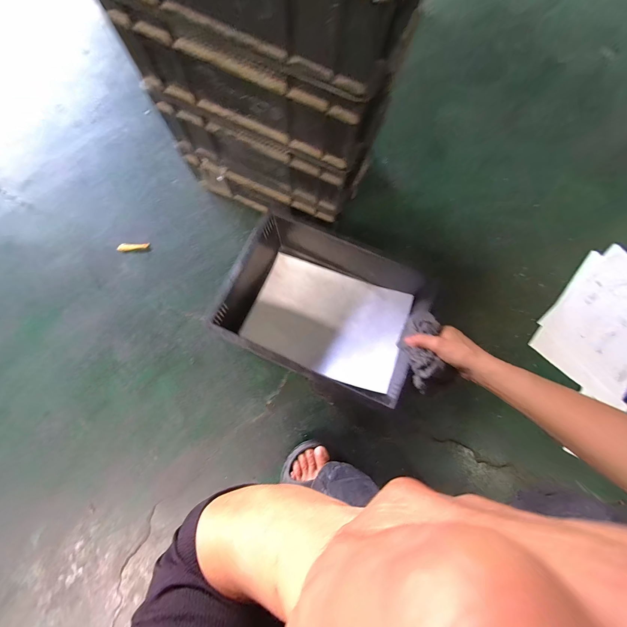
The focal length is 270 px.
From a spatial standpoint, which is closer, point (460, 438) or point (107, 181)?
point (460, 438)

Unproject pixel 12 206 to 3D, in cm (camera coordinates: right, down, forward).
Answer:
(-66.2, -23.4, 59.1)

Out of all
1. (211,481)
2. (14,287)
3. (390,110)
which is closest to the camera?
(211,481)

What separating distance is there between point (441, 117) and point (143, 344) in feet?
2.872

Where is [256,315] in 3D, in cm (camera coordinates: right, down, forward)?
(-11.5, 0.3, 54.0)

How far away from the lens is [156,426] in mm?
507

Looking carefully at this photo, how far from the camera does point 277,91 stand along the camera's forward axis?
31.1 centimetres

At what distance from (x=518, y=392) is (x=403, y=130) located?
63.8 cm

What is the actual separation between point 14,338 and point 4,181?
374 millimetres

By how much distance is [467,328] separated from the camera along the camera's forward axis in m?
0.615

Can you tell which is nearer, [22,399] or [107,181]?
[22,399]

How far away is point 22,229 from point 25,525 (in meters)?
0.576

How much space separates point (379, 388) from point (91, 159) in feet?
2.687

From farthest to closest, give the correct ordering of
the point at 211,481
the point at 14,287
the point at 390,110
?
the point at 390,110 > the point at 14,287 > the point at 211,481

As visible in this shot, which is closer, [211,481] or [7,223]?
[211,481]

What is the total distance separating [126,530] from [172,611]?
46.4 centimetres

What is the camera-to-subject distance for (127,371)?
52.5cm

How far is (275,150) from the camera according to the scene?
1.336 feet

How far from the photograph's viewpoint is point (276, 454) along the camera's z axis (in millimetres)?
506

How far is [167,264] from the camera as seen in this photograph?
0.578 metres

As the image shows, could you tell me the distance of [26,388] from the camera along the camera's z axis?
1.684 feet

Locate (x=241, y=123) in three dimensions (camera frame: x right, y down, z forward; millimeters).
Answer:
(-104, -277, 391)

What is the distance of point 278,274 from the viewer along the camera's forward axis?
1.860 feet
